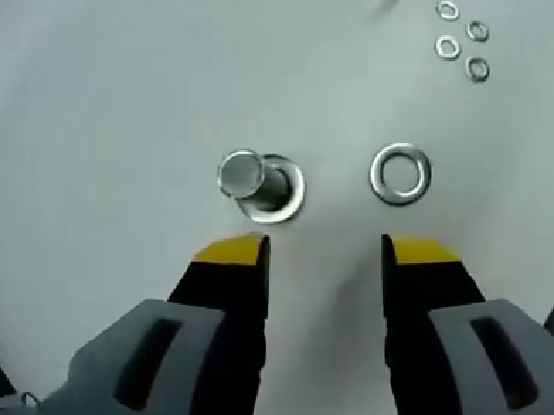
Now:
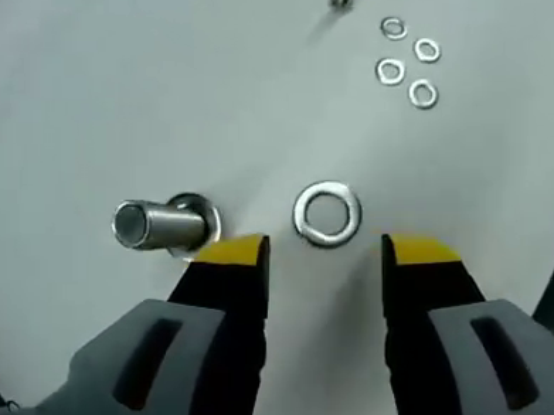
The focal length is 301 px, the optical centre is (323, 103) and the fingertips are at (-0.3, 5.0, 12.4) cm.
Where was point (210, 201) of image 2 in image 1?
[293, 163]
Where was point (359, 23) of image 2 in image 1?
[416, 4]
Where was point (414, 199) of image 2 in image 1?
[473, 160]
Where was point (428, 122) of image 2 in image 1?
[482, 93]
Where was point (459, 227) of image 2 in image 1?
[503, 197]
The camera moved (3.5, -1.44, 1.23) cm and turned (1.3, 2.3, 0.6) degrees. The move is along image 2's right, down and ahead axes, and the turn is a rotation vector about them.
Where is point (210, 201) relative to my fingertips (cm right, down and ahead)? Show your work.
Match in image 1: (293, 163)
Lens distortion: too large to triangulate
Estimated depth ≈ 13.4 cm
Right of the camera ≈ -5.5 cm
Down from the camera ≈ 4.8 cm
From the fingertips = (right, down, depth) − fingertips = (-5.5, 4.8, 13.4) − (-0.3, 5.0, 12.4) = (-5.2, -0.2, 1.0) cm
If I closed now, would that point be between the fingertips? no
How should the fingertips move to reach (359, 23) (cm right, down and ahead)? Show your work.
Match in image 1: (416, 4)
Lens distortion: too large to triangulate
Estimated depth ≈ 19.7 cm
Right of the camera ≈ 2.4 cm
Down from the camera ≈ -5.4 cm
From the fingertips = (right, down, depth) − fingertips = (2.4, -5.4, 19.7) − (-0.3, 5.0, 12.4) = (2.7, -10.4, 7.3) cm
If I closed now, would that point be between the fingertips? no
